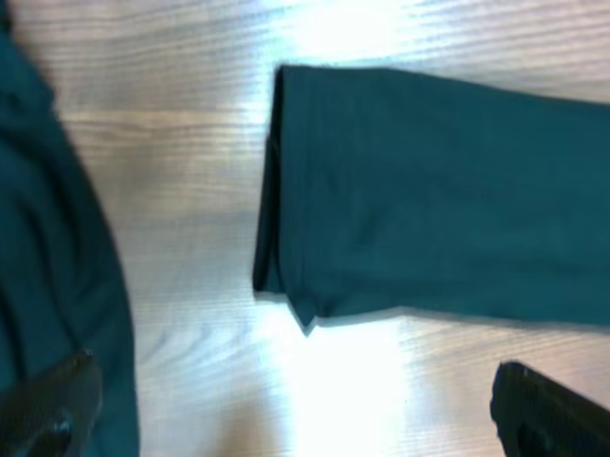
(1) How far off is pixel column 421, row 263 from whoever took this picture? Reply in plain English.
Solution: Along the camera's viewing axis, pixel column 421, row 263 is 30.1 cm out.
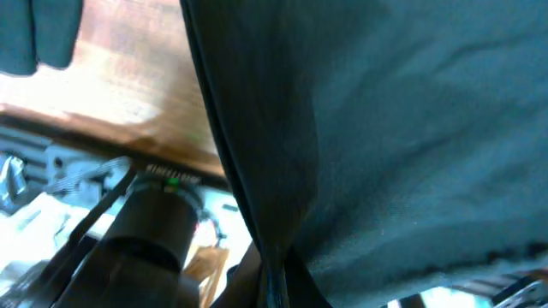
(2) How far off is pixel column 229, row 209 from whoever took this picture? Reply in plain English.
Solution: Along the camera's viewing axis, pixel column 229, row 209 is 25.4 cm out.
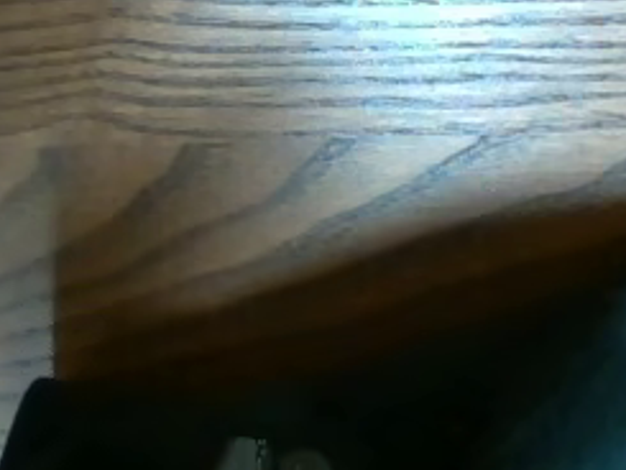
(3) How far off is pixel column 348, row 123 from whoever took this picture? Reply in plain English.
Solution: Along the camera's viewing axis, pixel column 348, row 123 is 18.0 cm out.
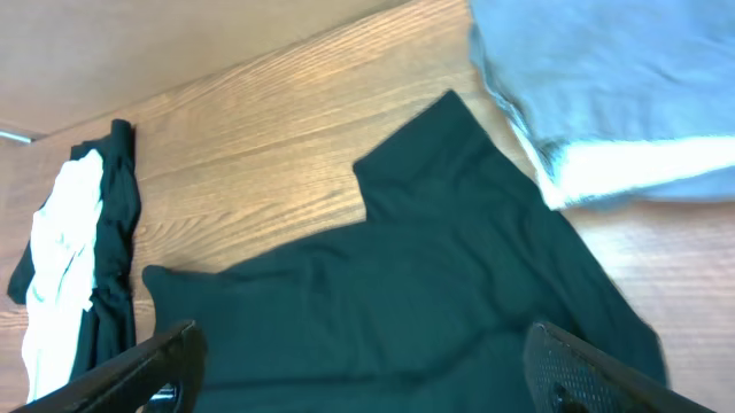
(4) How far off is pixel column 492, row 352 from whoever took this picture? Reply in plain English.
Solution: Along the camera's viewing axis, pixel column 492, row 352 is 37.3 cm out.
